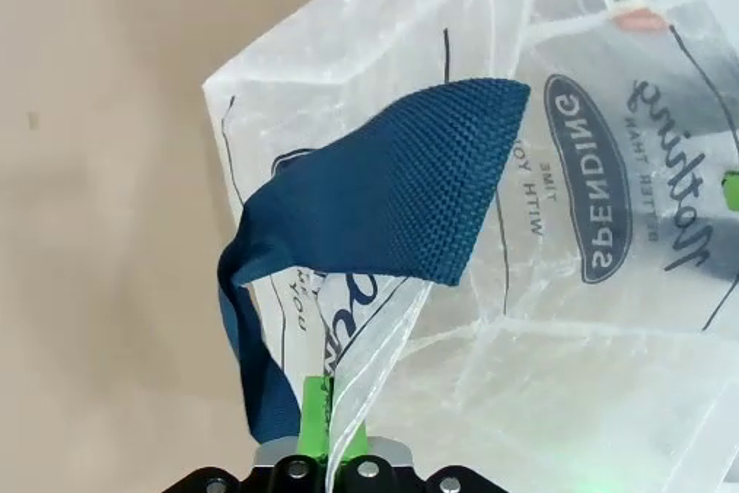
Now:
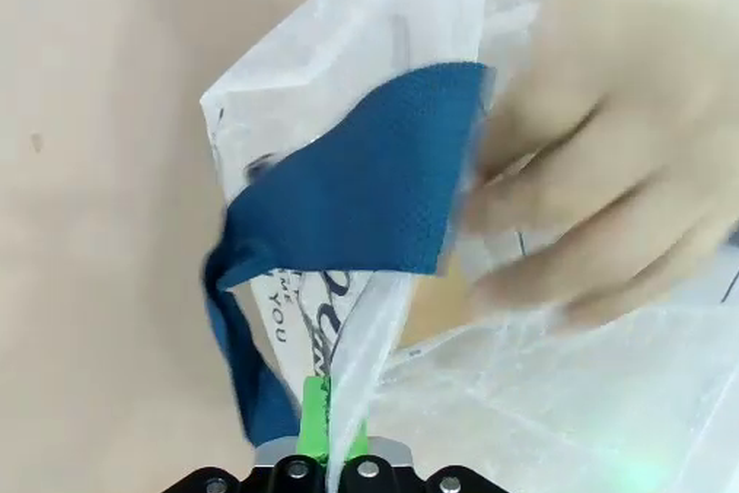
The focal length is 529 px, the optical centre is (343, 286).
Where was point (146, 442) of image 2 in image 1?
[118, 435]
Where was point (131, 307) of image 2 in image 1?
[113, 297]
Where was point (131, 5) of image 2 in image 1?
out of view
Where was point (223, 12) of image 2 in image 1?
[230, 5]
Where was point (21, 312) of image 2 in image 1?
[0, 295]
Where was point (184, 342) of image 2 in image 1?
[164, 336]
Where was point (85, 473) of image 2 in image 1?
[54, 462]
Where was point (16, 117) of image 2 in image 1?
[10, 93]
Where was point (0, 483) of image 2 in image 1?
out of view
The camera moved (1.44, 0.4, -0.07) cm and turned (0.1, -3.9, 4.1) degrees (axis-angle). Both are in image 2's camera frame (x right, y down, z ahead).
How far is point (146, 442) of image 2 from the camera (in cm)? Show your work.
Match in image 1: (118, 435)
Lens distortion: too large to triangulate
Depth ≈ 35.7 cm
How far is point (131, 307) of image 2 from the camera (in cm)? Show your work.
Match in image 1: (113, 297)
Lens distortion: too large to triangulate
Depth ≈ 34.4 cm
